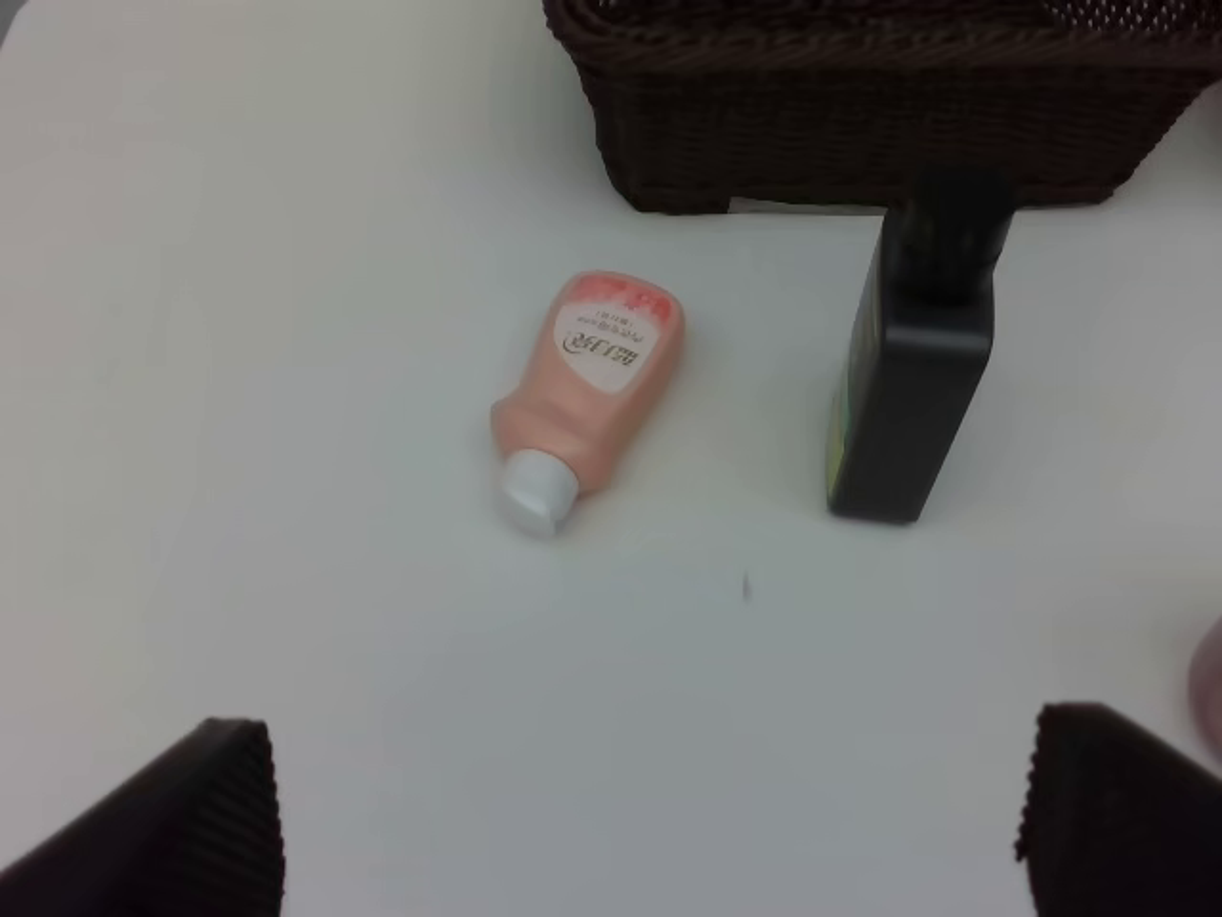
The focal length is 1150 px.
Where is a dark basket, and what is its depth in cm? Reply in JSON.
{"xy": [760, 100], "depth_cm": 46.7}
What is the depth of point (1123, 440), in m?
0.46
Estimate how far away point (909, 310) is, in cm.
35.1
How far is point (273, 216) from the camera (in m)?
0.52
